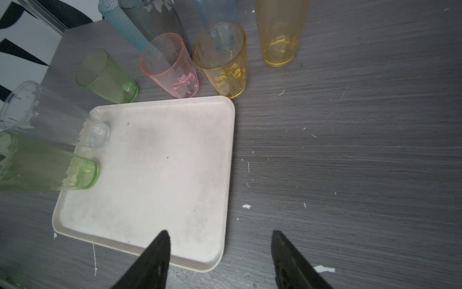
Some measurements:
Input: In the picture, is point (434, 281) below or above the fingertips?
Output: In the picture, point (434, 281) is below the fingertips.
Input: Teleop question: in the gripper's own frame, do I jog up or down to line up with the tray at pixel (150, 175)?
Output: In the gripper's own frame, the vertical direction toward the tray at pixel (150, 175) is down.
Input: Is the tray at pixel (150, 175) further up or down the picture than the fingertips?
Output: The tray at pixel (150, 175) is further up in the picture.
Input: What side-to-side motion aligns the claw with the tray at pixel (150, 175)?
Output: The side offset from the fingertips to the tray works out to 14.4 cm to the left.
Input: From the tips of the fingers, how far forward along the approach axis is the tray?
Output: The fingertips would draw even with the tray after a forward move of 19.0 cm.
